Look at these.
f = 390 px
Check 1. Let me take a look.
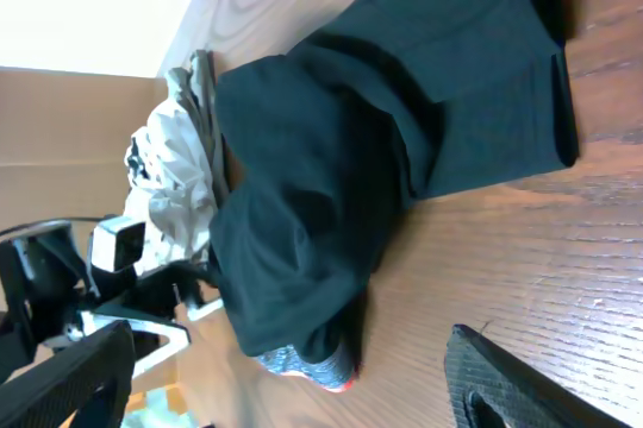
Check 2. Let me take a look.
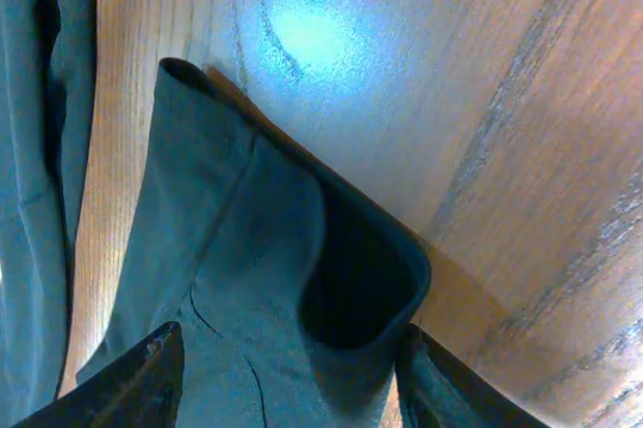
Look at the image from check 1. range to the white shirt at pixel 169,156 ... 48.8 cm
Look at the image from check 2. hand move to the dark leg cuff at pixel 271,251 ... 0.6 cm left; 0.9 cm up; 3.5 cm forward
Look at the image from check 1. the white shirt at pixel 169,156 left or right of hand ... left
